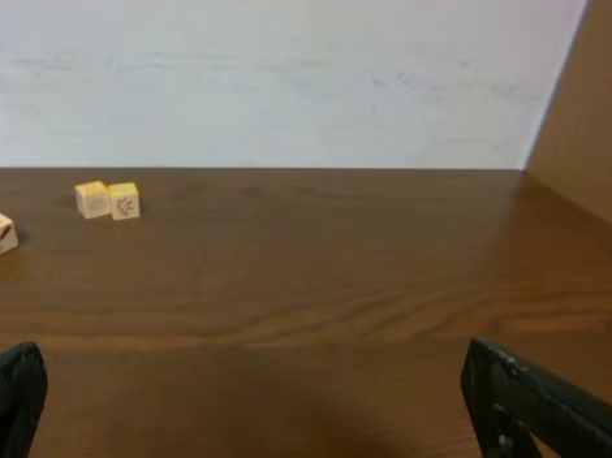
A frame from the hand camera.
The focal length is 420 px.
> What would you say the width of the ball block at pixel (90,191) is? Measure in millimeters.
34 millimeters
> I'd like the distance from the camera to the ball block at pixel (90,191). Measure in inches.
18.1 inches
